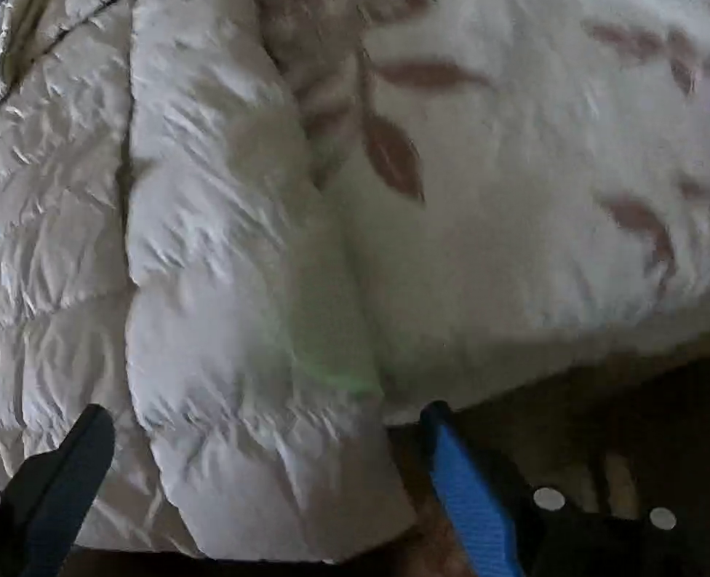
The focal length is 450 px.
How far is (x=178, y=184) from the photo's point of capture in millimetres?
135

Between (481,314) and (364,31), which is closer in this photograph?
(481,314)

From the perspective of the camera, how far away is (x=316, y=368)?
108mm

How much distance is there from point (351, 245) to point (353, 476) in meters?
0.067

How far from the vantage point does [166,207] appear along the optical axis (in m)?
0.134

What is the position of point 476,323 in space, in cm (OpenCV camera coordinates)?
(3.3, 0.9, 12.0)

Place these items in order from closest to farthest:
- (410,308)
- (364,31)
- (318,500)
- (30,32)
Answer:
(318,500) → (410,308) → (364,31) → (30,32)

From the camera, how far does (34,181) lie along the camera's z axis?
0.171 meters

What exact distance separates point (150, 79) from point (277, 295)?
121 mm

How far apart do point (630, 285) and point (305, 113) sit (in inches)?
4.78

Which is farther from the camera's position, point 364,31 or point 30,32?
point 30,32

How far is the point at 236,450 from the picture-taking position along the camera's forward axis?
110 millimetres

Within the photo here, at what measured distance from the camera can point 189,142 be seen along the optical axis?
0.453 ft

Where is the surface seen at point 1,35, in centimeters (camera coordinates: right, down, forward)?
(-25.2, -19.7, 21.6)

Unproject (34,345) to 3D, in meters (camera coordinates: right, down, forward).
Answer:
(-0.121, 0.022, 0.138)

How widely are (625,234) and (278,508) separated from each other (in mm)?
121

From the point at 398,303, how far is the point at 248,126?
0.234 feet

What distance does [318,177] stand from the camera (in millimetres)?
144

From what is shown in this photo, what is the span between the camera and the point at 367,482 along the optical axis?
0.110 metres

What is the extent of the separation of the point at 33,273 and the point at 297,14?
0.530ft

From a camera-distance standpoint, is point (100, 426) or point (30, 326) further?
point (30, 326)

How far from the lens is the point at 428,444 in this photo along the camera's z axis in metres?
0.109

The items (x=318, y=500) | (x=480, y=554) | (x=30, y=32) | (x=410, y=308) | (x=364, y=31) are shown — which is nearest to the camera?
(x=480, y=554)
